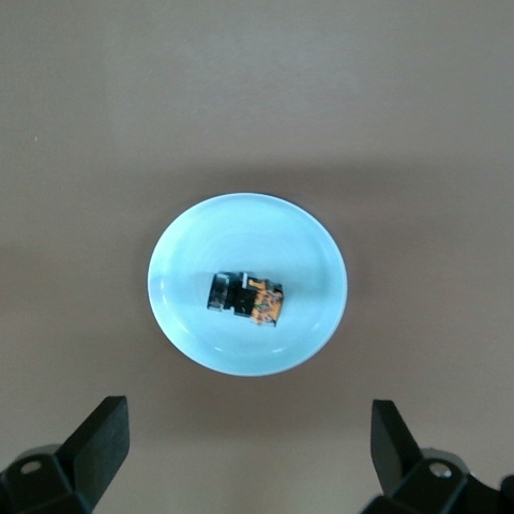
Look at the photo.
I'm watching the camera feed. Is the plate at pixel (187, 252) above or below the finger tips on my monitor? above
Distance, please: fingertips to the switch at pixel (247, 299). 21cm
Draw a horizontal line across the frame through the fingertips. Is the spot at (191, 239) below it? no
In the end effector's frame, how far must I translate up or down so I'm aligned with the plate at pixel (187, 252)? 4cm up
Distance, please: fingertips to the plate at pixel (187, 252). 25cm
